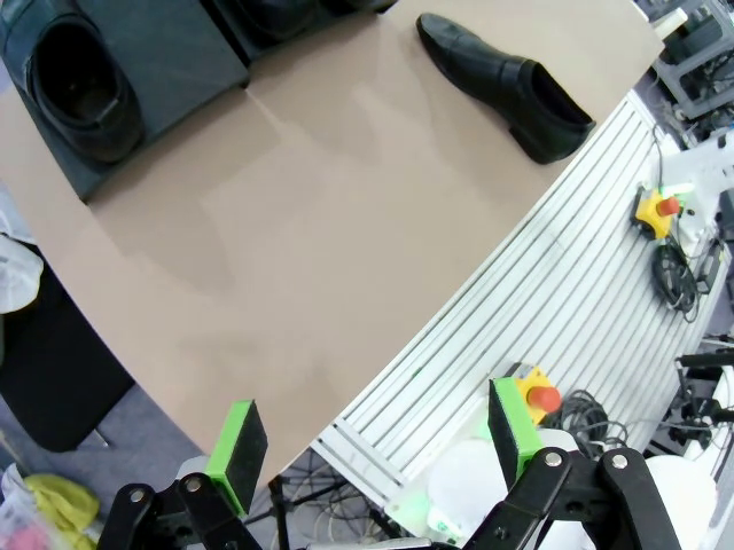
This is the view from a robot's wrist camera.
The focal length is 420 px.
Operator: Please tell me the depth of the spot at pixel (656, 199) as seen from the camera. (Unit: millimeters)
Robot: 706 millimeters from the camera.
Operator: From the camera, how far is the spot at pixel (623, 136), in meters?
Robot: I'd estimate 0.78 meters.
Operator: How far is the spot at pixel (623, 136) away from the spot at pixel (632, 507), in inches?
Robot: Estimated: 38 inches.
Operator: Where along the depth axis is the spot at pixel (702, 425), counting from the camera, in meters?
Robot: Roughly 0.65 meters.
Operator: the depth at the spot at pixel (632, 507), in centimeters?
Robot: About 7 centimeters.
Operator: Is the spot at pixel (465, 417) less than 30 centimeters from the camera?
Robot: No.
